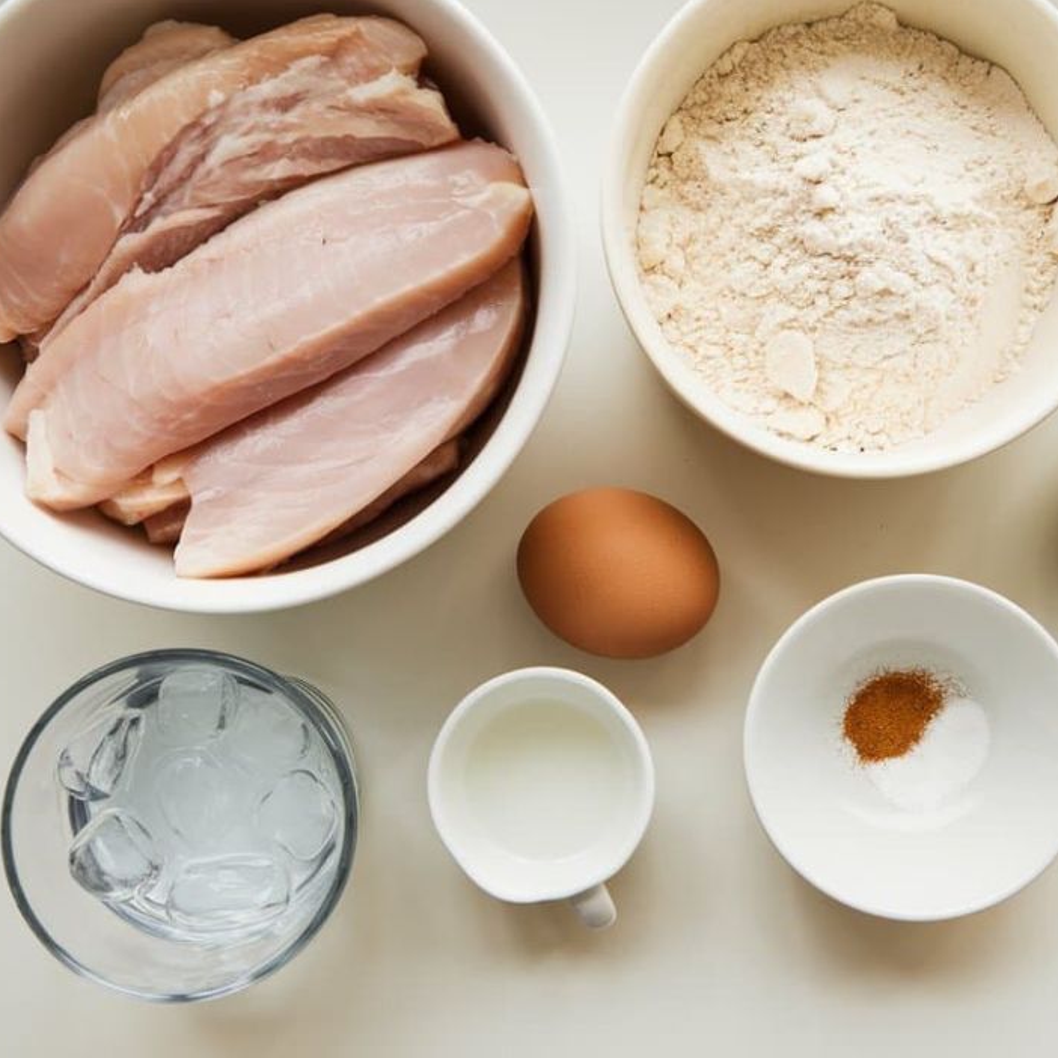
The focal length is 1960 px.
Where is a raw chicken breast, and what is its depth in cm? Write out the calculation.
Position in the image: (262, 315)
Edges: (27, 446), (516, 171)
Span in pixels = sqrt((516 - 27)**2 + (446 - 171)**2) = 561 px
True span ~ 14.1 cm
Depth = focal length * true span / span in pixels = 1960 * 14.1 / 561 = 49.3 cm
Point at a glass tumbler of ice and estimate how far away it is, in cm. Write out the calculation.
Position in the image: (181, 822)
Edges: (29, 923), (341, 721)
Span in pixels = sqrt((341 - 29)**2 + (923 - 721)**2) = 372 px
True span ~ 10.5 cm
Depth = focal length * true span / span in pixels = 1960 * 10.5 / 372 = 55.3 cm
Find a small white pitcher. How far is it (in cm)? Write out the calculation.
Position in the image: (541, 788)
Edges: (511, 674), (588, 927)
Span in pixels = sqrt((588 - 511)**2 + (927 - 674)**2) = 264 px
True span ~ 7.6 cm
Depth = focal length * true span / span in pixels = 1960 * 7.6 / 264 = 56.4 cm
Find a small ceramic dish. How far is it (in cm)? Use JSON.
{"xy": [850, 793], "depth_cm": 57.1}
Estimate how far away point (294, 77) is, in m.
0.498
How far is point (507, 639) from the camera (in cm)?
57.8
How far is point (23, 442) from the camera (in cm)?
50.9
